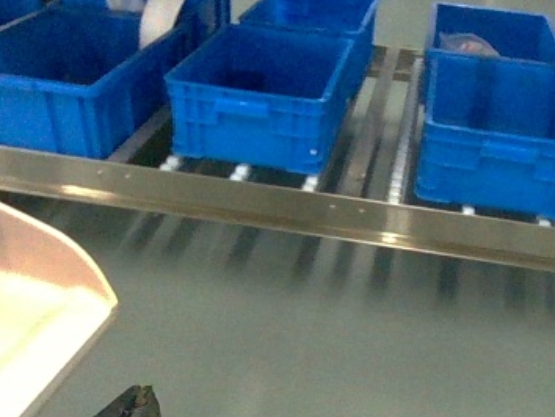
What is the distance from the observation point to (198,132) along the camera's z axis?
1271 millimetres

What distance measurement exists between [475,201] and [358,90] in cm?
56.8

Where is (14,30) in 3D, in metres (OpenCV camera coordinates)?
(-0.563, -0.382, 1.464)

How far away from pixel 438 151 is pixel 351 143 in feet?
1.065

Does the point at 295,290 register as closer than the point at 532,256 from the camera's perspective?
No

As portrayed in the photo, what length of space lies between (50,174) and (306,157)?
19.71 inches

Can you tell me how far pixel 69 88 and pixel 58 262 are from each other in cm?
95.8

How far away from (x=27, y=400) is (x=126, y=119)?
1.132 m

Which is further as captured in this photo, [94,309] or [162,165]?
[162,165]

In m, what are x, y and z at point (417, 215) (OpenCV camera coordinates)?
(0.258, 0.013, 1.136)

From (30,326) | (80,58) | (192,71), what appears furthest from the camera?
(80,58)

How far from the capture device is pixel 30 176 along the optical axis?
4.281 ft

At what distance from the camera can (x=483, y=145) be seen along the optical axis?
1.089 metres

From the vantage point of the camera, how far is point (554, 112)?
4.557ft

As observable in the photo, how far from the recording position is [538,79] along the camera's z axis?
140.5cm

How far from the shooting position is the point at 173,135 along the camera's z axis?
1.387 metres

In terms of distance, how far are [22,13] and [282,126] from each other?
1060mm

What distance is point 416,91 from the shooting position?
1.660 meters

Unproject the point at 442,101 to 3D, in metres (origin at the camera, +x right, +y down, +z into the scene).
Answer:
(0.398, -0.259, 1.498)

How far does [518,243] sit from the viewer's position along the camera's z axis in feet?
3.662

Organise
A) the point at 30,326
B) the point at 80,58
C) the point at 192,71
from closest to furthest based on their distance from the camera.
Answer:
the point at 30,326 < the point at 192,71 < the point at 80,58

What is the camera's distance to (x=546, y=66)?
1.385 metres

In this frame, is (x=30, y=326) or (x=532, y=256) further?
(x=532, y=256)
